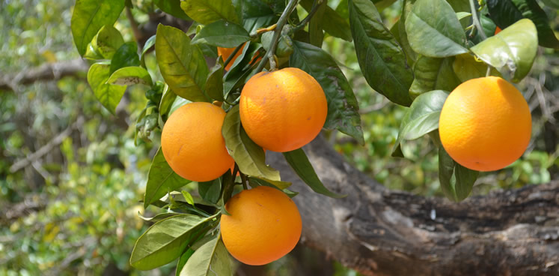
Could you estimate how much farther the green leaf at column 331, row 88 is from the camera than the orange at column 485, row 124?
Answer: Roughly 0.100 m.
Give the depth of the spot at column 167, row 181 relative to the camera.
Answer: Roughly 0.732 m.
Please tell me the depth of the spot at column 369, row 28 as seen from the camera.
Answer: Roughly 0.692 m.
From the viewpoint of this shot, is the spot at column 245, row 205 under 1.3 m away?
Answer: Yes.
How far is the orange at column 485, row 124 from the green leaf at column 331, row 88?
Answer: Roughly 0.151 m.
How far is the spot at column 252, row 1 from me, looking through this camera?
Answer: Roughly 0.728 m.
